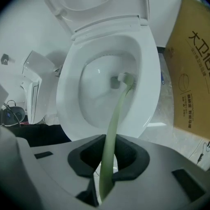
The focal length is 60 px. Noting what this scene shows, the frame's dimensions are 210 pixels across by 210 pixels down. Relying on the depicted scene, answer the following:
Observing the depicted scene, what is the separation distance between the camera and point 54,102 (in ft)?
2.34

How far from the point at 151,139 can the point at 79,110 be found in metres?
0.52

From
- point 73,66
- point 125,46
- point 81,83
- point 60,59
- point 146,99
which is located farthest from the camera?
point 60,59

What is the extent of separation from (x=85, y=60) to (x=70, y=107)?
239mm

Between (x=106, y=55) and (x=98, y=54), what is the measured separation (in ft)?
0.13

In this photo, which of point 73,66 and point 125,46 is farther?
point 73,66

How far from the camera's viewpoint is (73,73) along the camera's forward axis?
0.25 meters

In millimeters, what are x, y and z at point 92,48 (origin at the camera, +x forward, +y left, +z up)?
(231, 64, 265)

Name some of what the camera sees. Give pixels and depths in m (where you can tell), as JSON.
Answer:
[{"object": "cardboard box", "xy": [202, 86]}, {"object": "toilet bowl", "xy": [149, 81]}, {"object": "toilet brush", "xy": [115, 119], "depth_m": 0.113}]

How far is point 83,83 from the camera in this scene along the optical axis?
309mm

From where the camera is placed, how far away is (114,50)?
0.758ft

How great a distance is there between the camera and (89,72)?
0.31 metres

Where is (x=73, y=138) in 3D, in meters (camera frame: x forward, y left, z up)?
(0.198, 0.115, -0.122)

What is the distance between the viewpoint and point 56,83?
26.09 inches

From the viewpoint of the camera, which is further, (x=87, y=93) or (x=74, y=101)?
(x=87, y=93)

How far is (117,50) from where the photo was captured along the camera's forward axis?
0.739 ft

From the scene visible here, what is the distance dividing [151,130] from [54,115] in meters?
1.29

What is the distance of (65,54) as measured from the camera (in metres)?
0.57
